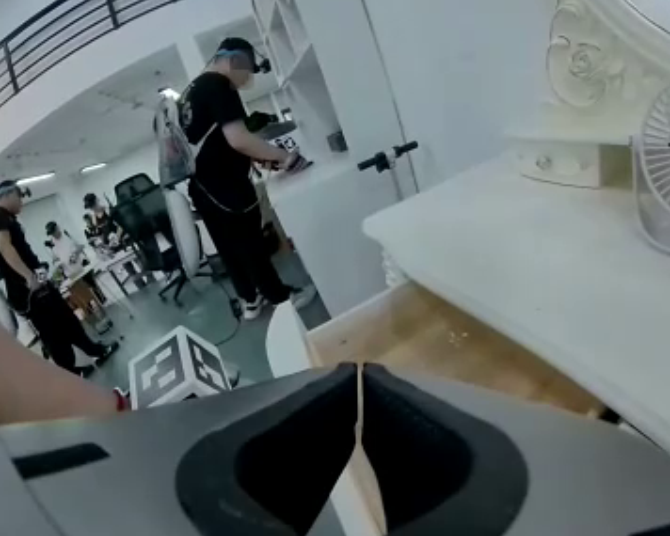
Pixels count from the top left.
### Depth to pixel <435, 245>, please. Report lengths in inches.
15.4

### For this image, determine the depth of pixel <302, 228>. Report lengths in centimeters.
114.5

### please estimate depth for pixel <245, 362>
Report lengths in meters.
1.509

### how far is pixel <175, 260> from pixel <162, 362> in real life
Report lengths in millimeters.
2411

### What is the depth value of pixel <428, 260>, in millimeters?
369

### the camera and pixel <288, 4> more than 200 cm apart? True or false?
False

